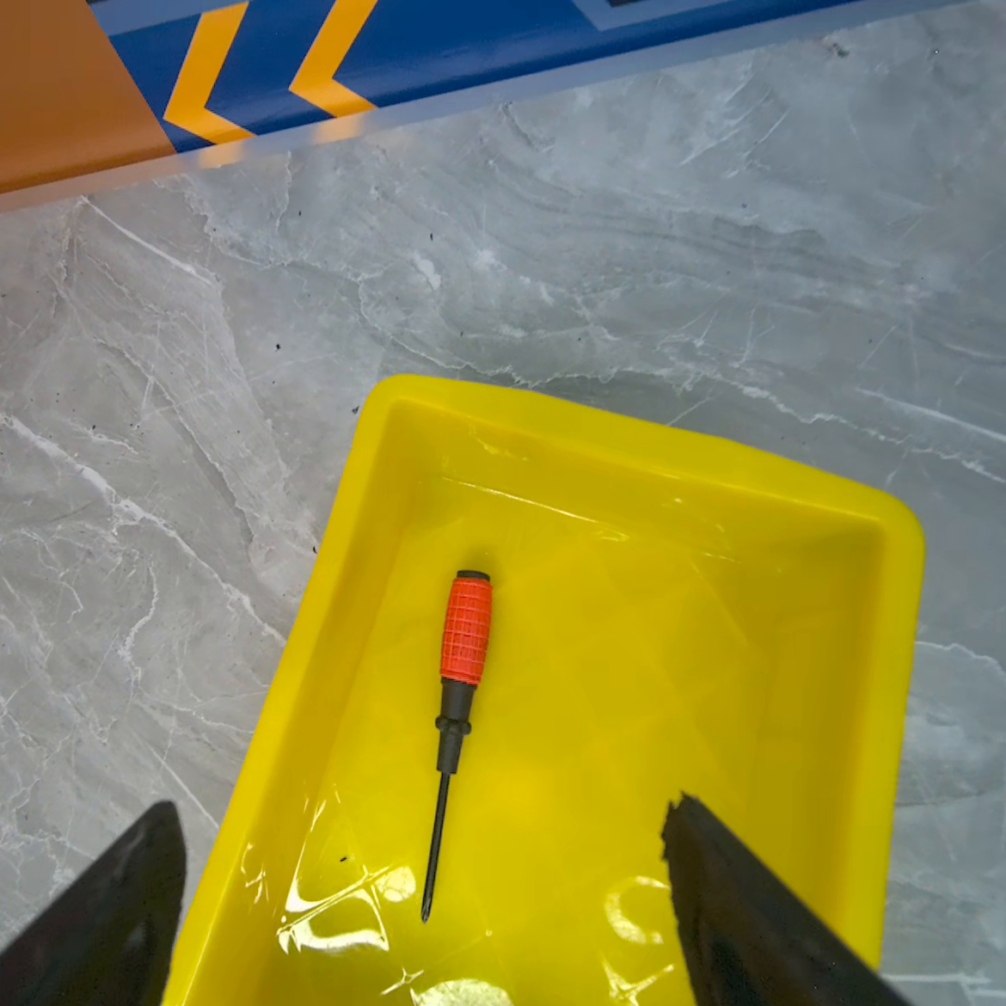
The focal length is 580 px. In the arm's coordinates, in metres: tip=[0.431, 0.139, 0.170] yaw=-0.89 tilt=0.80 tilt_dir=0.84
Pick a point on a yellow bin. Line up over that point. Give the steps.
Yellow bin: pixel (704, 574)
Where the gripper would land: (478, 754)
Error right in the picture ≈ 0.098 m
Error up in the picture ≈ 0.066 m
Picture right, in the arm's axes = (cos(yaw), sin(yaw)) = (cos(-0.89), sin(-0.89)) = (0.629, -0.777)
Picture up, in the arm's axes = (-sin(yaw), cos(yaw)) = (0.777, 0.629)
Move = error right × picture right + error up × picture up = 0.098 × (0.629, -0.777) + 0.066 × (0.777, 0.629) = (0.113, -0.035) m
Goal = tip + move = (0.431, 0.139) + (0.113, -0.035) = (0.544, 0.104) m
Length of the move = √(0.113² + (-0.035)²) = 0.118 m
Lined up to begin with (within 0.02 m)? 0.118 ≥ 0.02, so no
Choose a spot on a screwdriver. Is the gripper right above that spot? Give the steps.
Screwdriver: pixel (469, 592)
Where the gripper would land: (478, 754)
Error right in the picture ≈ 0.000 m
Error up in the picture ≈ 0.059 m
Picture right, in the arm's axes = (cos(yaw), sin(yaw)) = (cos(-0.89), sin(-0.89)) = (0.629, -0.777)
Picture up, in the arm's axes = (-sin(yaw), cos(yaw)) = (0.777, 0.629)
Move = error right × picture right + error up × picture up = 0.000 × (0.629, -0.777) + 0.059 × (0.777, 0.629) = (0.046, 0.037) m
Goal = tip + move = (0.431, 0.139) + (0.046, 0.037) = (0.477, 0.176) m
Length of the move = √(0.046² + 0.037²) = 0.059 m
Lined up (within 0.02 m)? 0.059 ≥ 0.02, so no
